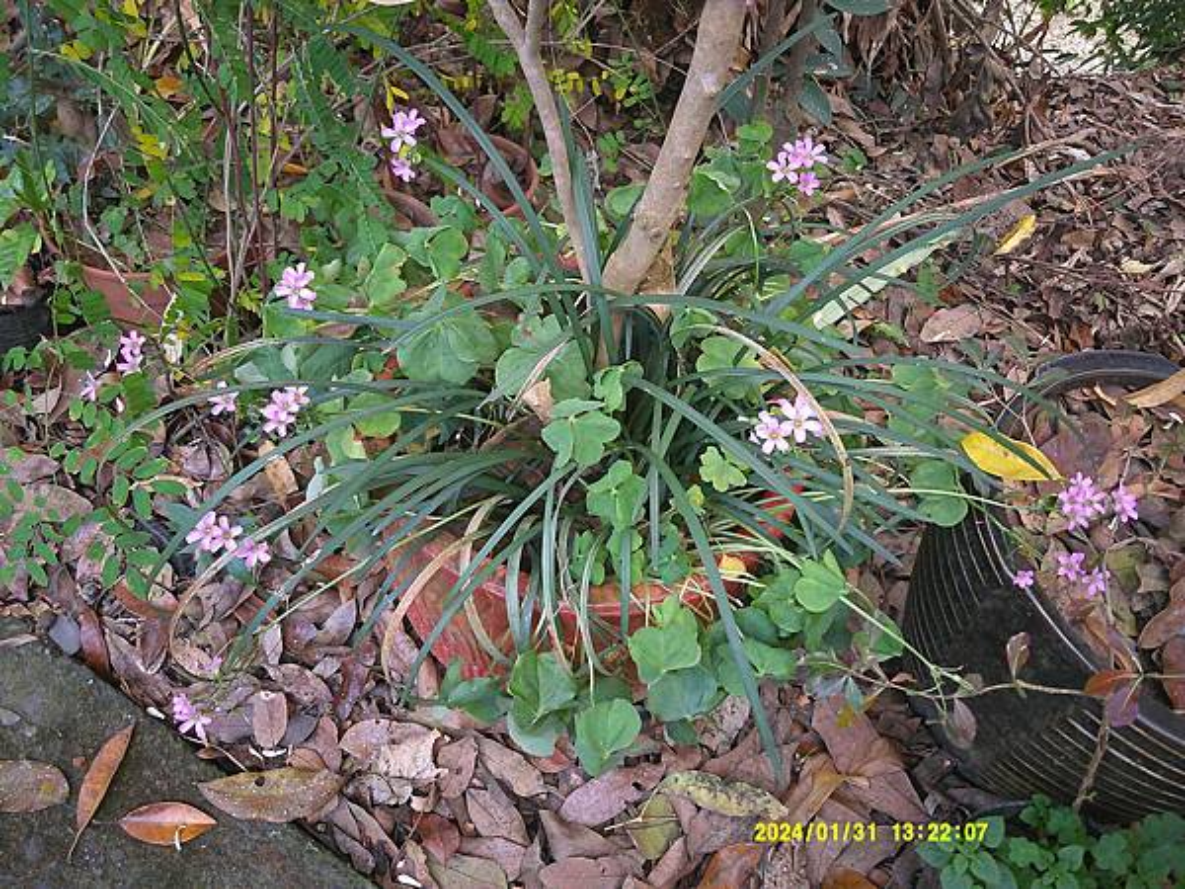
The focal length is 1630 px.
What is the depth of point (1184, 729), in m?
1.096
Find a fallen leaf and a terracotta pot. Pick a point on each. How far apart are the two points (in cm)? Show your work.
Fallen leaf: pixel (273, 795), depth ≈ 127.2 cm
Terracotta pot: pixel (496, 621), depth ≈ 121.3 cm
Gap across the image ≈ 22.8 cm
Depth gap = 127.2 - 121.3 = 5.9 cm
Straight-line distance = sqrt(gap across the image^2 + depth gap^2) = sqrt(22.8^2 + 5.9^2) = 23.6 cm
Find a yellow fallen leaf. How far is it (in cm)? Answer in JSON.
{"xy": [1008, 459], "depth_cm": 115.2}
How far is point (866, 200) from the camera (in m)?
1.688
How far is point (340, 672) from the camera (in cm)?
134.5
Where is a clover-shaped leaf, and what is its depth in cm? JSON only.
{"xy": [579, 431], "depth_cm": 107.8}
